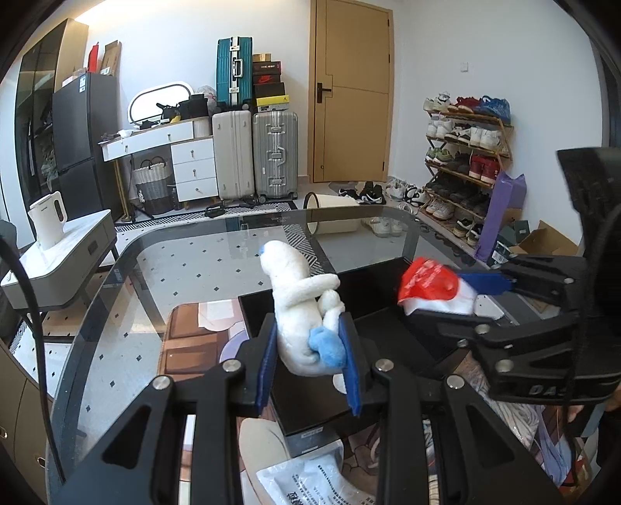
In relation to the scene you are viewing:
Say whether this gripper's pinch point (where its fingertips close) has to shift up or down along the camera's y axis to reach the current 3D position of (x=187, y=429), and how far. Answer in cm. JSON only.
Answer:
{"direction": "down", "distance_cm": 9.2}

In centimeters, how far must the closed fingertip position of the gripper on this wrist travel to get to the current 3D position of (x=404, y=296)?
6.1

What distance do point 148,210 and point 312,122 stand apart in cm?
171.4

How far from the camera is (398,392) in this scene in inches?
2.51

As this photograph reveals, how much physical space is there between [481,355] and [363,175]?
2.62m

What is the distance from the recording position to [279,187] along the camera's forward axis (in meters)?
1.80

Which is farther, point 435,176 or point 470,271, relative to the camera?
point 435,176

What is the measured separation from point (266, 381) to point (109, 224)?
1.26 meters

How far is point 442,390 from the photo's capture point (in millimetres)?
63

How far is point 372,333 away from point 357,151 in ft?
7.96

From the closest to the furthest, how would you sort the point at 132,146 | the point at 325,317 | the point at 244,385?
1. the point at 244,385
2. the point at 325,317
3. the point at 132,146

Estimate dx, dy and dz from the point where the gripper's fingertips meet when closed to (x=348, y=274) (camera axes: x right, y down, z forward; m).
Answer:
(0.036, -0.020, 0.086)

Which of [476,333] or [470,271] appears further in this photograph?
[470,271]

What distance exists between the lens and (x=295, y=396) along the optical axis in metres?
0.18

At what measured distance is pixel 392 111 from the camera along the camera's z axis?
211.0 cm

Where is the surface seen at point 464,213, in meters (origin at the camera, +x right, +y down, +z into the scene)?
(1.126, -0.323, 1.449)

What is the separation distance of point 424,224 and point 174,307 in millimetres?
531

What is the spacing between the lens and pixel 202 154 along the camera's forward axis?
1.55 meters

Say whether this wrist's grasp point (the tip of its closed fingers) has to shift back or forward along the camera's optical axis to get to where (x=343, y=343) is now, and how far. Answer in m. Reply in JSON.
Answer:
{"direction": "back", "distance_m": 0.036}

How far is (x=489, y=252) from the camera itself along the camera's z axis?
1120mm

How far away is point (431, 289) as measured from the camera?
0.14m

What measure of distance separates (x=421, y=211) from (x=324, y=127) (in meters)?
1.23

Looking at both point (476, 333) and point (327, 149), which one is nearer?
point (476, 333)

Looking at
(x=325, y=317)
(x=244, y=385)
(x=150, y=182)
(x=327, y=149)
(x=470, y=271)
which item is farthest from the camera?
(x=327, y=149)

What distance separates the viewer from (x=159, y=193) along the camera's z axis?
5.343 feet

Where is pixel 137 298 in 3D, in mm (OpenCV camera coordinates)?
(-252, 58, 281)

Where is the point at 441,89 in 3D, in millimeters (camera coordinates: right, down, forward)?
(1113, -1421, 1395)
